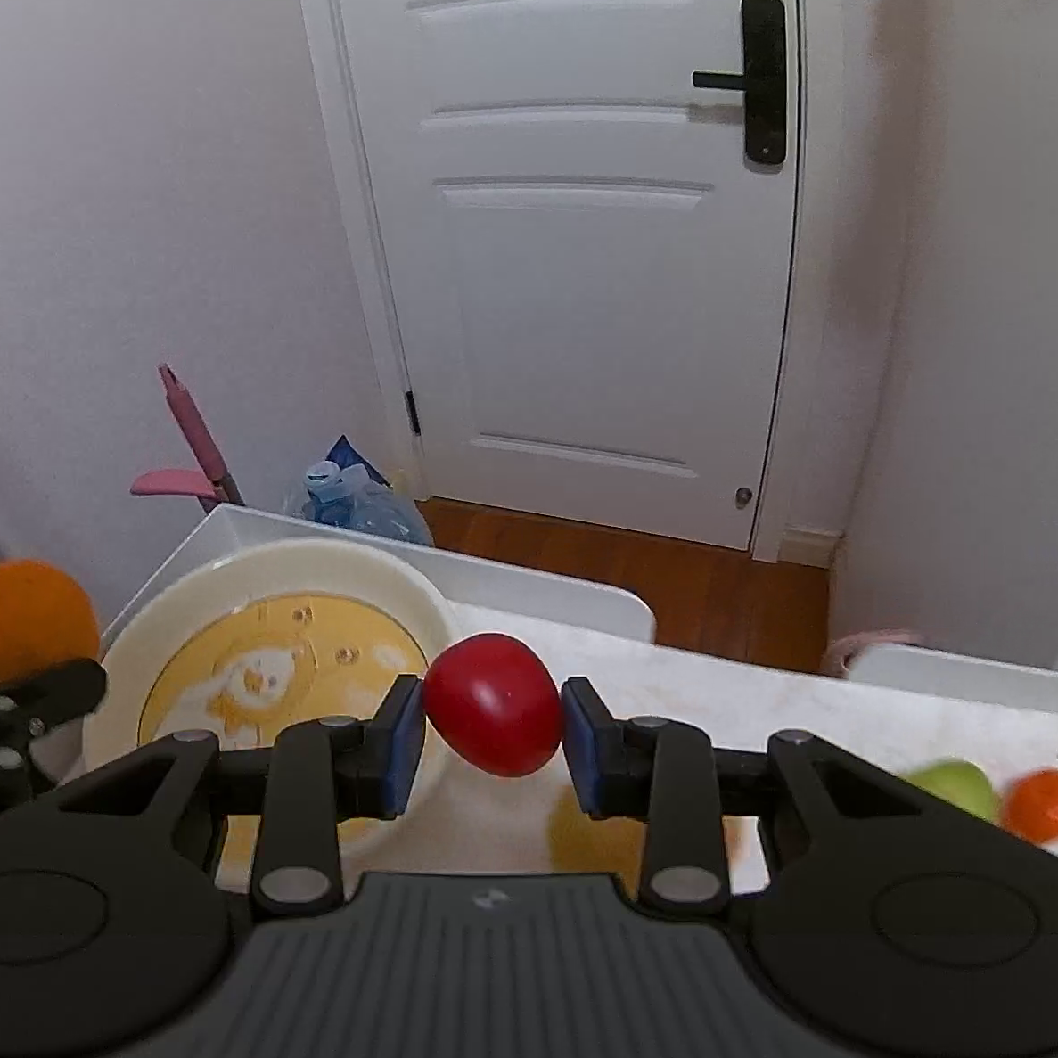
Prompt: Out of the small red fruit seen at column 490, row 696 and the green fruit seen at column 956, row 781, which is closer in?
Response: the small red fruit

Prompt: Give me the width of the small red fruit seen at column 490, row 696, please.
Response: 32mm

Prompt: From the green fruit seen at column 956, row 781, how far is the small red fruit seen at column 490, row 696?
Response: 217mm

